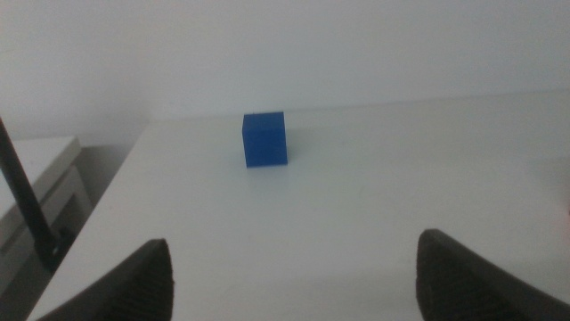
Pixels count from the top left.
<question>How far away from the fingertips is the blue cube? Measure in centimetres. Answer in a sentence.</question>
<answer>It measures 36.0cm.</answer>
